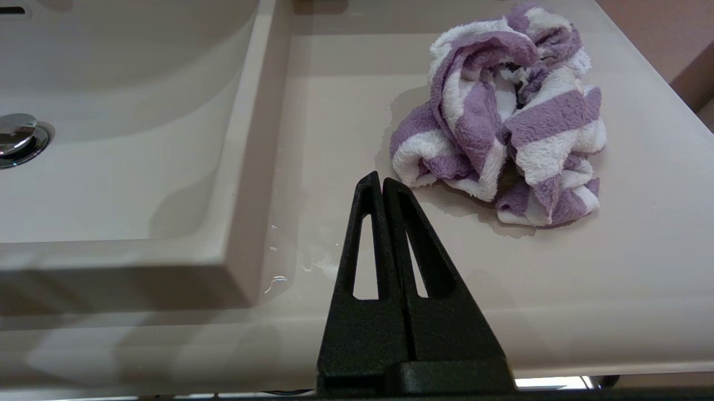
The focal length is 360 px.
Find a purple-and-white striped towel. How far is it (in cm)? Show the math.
Location: (501, 123)
Edges: (428, 79), (604, 145)
Apparent size = sqrt((604 - 428)^2 + (145 - 79)^2) = 188 px
Real size ≈ 13.4 cm
Depth = focal length * real size / apparent size = 360 * 13.4 / 188 = 25.7 cm
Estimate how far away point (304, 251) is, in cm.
24.2
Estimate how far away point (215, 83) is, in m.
0.368
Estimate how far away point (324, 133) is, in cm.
30.5
